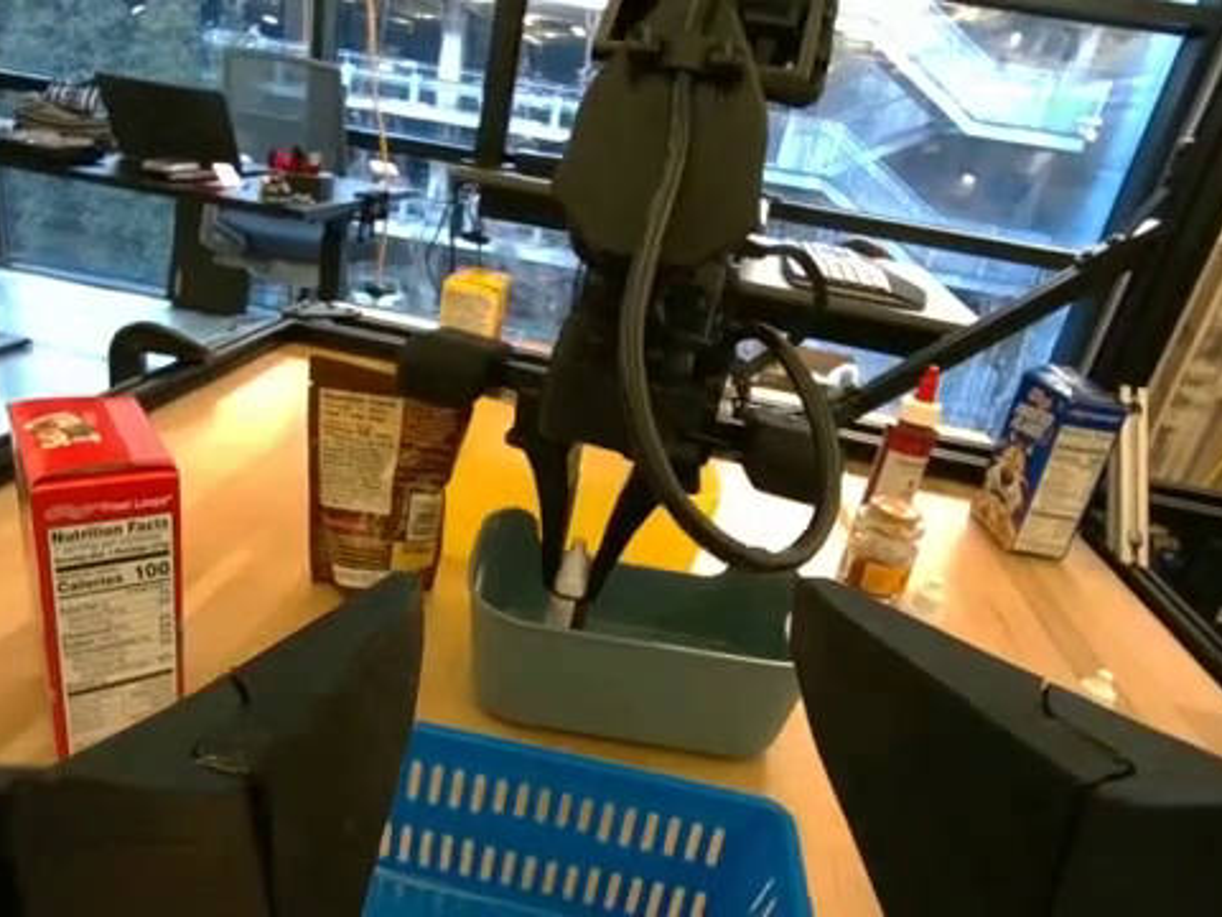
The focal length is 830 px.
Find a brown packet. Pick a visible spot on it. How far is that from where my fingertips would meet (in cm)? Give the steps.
Where the fingertips would meet: at (606, 611), depth ≈ 11.0 cm
Brown packet: at (383, 436), depth ≈ 39.3 cm
Ahead = object depth - fingertip depth = 39.3 - 11.0 = 28.3 cm
Right of the fingertips ≈ -8.0 cm
Down from the fingertips ≈ -3.4 cm
Total distance = √(ahead² + right² + down²) = √(28.3² + (-8.0)² + (-3.4)²) = 29.6 cm
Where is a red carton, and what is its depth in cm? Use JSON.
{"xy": [100, 500], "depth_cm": 24.7}
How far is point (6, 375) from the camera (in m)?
2.758
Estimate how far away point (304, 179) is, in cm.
207.0
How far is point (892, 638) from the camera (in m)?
0.085
